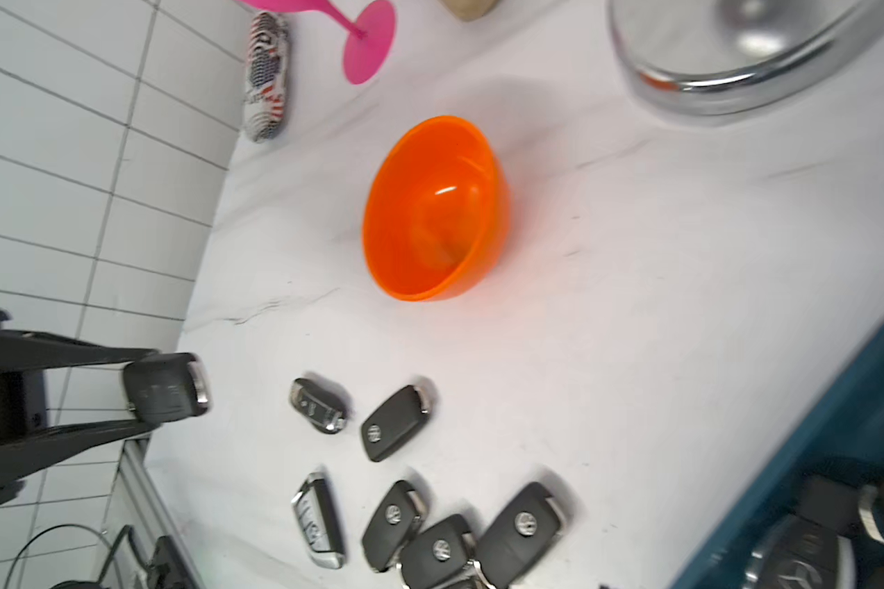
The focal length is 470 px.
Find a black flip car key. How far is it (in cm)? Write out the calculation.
Pixel: (398, 418)
Opposite edges: (364, 448), (426, 394)
Span in pixels = √((426 − 364)² + (448 − 394)²) = 82 px
Actual span ≈ 6.5 cm
Depth = focal length × actual span ÷ span in pixels = 470 × 6.5 ÷ 82 = 37.3 cm
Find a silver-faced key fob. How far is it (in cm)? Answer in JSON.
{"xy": [314, 510], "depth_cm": 40.0}
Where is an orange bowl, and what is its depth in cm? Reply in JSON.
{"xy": [435, 215], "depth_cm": 34.3}
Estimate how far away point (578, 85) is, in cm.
30.6
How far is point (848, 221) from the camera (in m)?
0.21
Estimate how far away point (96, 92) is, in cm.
55.7
